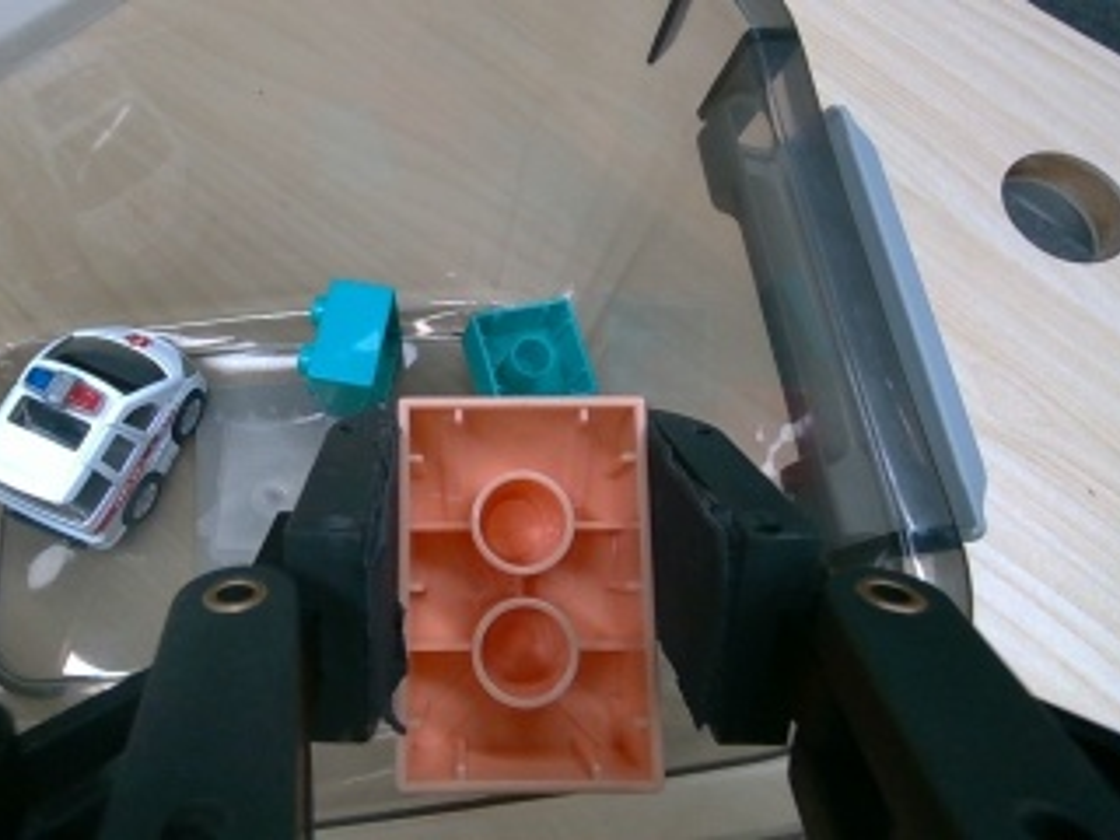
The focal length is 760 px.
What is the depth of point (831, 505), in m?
0.12
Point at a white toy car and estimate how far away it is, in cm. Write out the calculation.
Location: (103, 411)
Endpoints: (40, 522), (144, 331)
Span in the image = √((144 − 40)² + (522 − 331)²) = 217 px
Actual span ≈ 6.1 cm
Distance = focal length × actual span ÷ span in the image = 760 × 6.1 ÷ 217 = 21.4 cm
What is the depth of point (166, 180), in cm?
27.4
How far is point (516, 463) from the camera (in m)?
0.10
